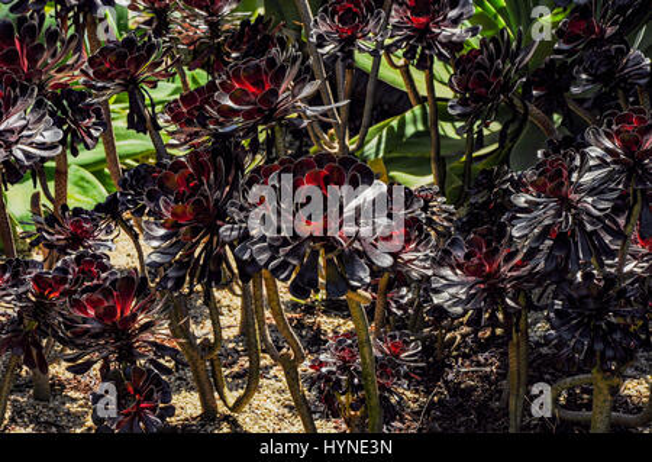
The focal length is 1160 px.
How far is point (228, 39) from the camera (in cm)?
166.7
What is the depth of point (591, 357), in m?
1.438
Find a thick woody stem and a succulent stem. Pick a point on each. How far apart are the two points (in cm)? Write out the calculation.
Thick woody stem: pixel (105, 110), depth ~ 167.3 cm
Succulent stem: pixel (293, 343), depth ~ 155.7 cm
Gap in the image plane ~ 42.5 cm
Depth gap = 167.3 - 155.7 = 11.6 cm
Total distance = sqrt(gap in the image plane**2 + depth gap**2) = sqrt(42.5**2 + 11.6**2) = 44.1 cm
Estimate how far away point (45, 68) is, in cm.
153.6
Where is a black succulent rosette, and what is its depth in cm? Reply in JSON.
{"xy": [320, 231], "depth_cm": 126.0}
